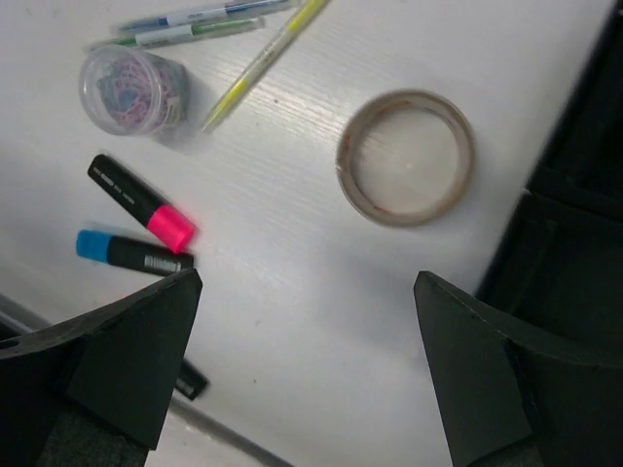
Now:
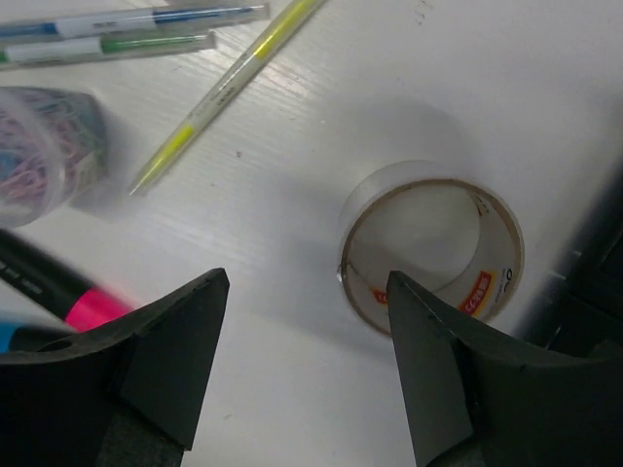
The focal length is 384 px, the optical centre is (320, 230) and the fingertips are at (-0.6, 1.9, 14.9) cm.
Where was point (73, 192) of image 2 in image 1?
[164, 118]
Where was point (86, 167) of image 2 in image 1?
[174, 104]
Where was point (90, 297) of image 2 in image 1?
[163, 209]
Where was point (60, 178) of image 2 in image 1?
[158, 106]
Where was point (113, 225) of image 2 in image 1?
[186, 156]
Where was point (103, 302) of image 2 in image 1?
[173, 214]
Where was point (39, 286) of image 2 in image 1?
[133, 199]
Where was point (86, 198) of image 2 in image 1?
[170, 136]
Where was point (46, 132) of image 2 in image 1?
[154, 74]
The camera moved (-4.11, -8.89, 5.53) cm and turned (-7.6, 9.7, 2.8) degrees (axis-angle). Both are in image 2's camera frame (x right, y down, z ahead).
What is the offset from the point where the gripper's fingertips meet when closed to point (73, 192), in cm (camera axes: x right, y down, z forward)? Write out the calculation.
Match in image 1: (164, 118)
Lens distortion: small
Without the rotation = (164, 118) rotated by (7.6, -9.7, -2.8) degrees = (63, 57)
Disparity in y = 57 - 192 = -135 px
Pixels from centre = 57 - 230 = -173 px
Depth = (focal length · move down - pixels from centre · move ahead) / disparity = (384 · (-8.89) - (-173) · 5.53) / (-135) = (-3413.76 - (-956.69)) / (-135) = -2457.07 / (-135) = 18.2 cm
Right of the camera ≈ -11.9 cm
Down from the camera ≈ -1.9 cm
From the fingertips = (right, down, depth) - fingertips = (-11.9, -1.9, 18.2) - (-0.6, 1.9, 14.9) = (-11.3, -3.8, 3.3) cm
Is that point where the fingertips would close? no
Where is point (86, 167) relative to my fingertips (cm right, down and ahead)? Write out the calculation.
Match in image 1: (174, 104)
Lens distortion: small
Without the rotation = (174, 104) rotated by (7.6, -9.7, -2.8) degrees = (74, 40)
Disparity in y = 40 - 167 = -127 px
Pixels from centre = 40 - 230 = -190 px
Depth = (focal length · move down - pixels from centre · move ahead) / disparity = (384 · (-8.89) - (-190) · 5.53) / (-127) = (-3413.76 - (-1050.7)) / (-127) = -2363.06 / (-127) = 18.6 cm
Right of the camera ≈ -11.5 cm
Down from the camera ≈ -3.1 cm
From the fingertips = (right, down, depth) - fingertips = (-11.5, -3.1, 18.6) - (-0.6, 1.9, 14.9) = (-10.9, -5.0, 3.7) cm
Is that point where the fingertips would close? no
